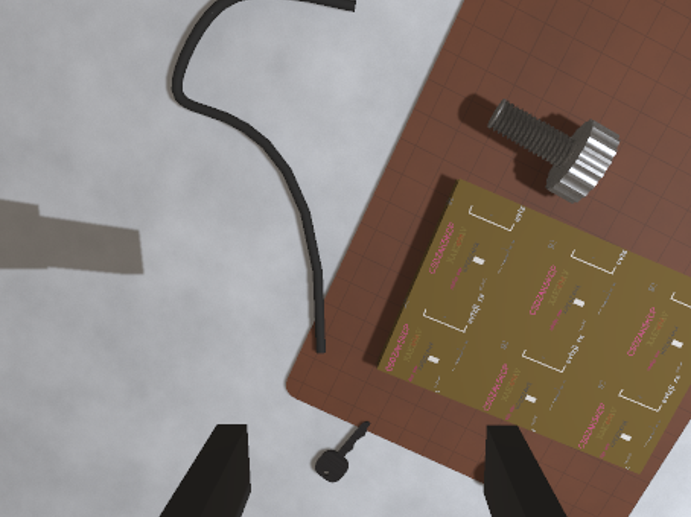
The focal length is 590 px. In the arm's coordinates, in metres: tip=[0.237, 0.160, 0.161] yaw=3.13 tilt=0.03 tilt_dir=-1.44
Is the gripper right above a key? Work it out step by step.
Key: at (338, 458)
Spot straight below the gripper: (374, 300)
Error right in the picture ≈ -0.026 m
Error up in the picture ≈ -0.118 m
Picture right, in the arm's axes = (cos(yaw), sin(yaw)) = (cos(3.13), sin(3.13)) = (-1.000, 0.012)
Picture up, in the arm's axes = (-sin(yaw), cos(yaw)) = (-0.012, -1.000)
Move = error right * picture right + error up * picture up = -0.026 * (-1.000, 0.012) + (-0.118) * (-0.012, -1.000) = (0.027, 0.118) m
Target = tip + move = (0.237, 0.160) + (0.027, 0.118) = (0.264, 0.278) m
Distance to move = sqrt(0.027^2 + 0.118^2) = 0.121 m
Lined up (within 0.02 m)? 0.121 >= 0.02, so no
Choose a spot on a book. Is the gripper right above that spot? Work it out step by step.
Book: at (551, 327)
Spot straight below the gripper: (374, 300)
Error right in the picture ≈ 0.119 m
Error up in the picture ≈ -0.015 m
Picture right, in the arm's axes = (cos(yaw), sin(yaw)) = (cos(3.13), sin(3.13)) = (-1.000, 0.012)
Picture up, in the arm's axes = (-sin(yaw), cos(yaw)) = (-0.012, -1.000)
Move = error right * picture right + error up * picture up = 0.119 * (-1.000, 0.012) + (-0.015) * (-0.012, -1.000) = (-0.119, 0.016) m
Target = tip + move = (0.237, 0.160) + (-0.119, 0.016) = (0.118, 0.176) m
Distance to move = sqrt((-0.119)^2 + 0.016^2) = 0.120 m
Lined up (within 0.02 m)? 0.120 >= 0.02, so no
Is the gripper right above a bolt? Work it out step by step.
Bolt: at (565, 152)
Spot straight below the gripper: (374, 300)
Error right in the picture ≈ 0.116 m
Error up in the picture ≈ 0.098 m
Picture right, in the arm's axes = (cos(yaw), sin(yaw)) = (cos(3.13), sin(3.13)) = (-1.000, 0.012)
Picture up, in the arm's axes = (-sin(yaw), cos(yaw)) = (-0.012, -1.000)
Move = error right * picture right + error up * picture up = 0.116 * (-1.000, 0.012) + 0.098 * (-0.012, -1.000) = (-0.117, -0.097) m
Target = tip + move = (0.237, 0.160) + (-0.117, -0.097) = (0.120, 0.063) m
Distance to move = sqrt((-0.117)^2 + (-0.097)^2) = 0.152 m
Lined up (within 0.02 m)? 0.152 >= 0.02, so no
